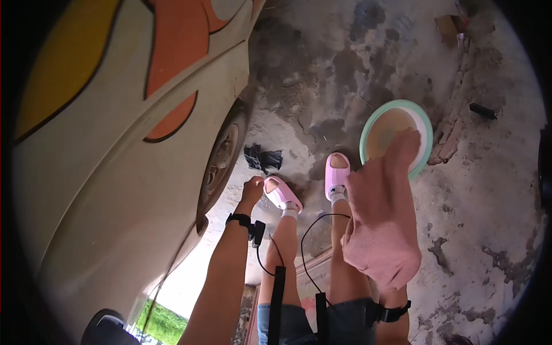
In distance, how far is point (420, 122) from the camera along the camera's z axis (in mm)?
562

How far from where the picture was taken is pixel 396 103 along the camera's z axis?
528 mm

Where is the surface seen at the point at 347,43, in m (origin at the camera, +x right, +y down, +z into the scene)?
(0.263, -0.504, 0.540)

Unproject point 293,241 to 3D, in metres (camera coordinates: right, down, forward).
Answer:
(0.046, 0.278, 0.657)

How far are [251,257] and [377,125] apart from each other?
1177 millimetres

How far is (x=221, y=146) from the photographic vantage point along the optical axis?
619mm

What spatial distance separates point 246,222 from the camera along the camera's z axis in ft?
1.391

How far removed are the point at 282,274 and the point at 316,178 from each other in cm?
48.3

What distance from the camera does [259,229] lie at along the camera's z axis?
1.423ft

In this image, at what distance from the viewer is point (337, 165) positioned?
757 millimetres

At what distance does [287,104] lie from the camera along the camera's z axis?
697mm

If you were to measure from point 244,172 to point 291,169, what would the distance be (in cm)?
22.6

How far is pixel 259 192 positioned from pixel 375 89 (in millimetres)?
629

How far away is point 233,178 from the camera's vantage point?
0.881m

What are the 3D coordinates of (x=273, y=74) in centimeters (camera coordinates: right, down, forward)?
(-3.4, -38.8, 64.3)

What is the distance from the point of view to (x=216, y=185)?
661mm

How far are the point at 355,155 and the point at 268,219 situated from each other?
580 mm

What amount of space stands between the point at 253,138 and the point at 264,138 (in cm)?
5.0
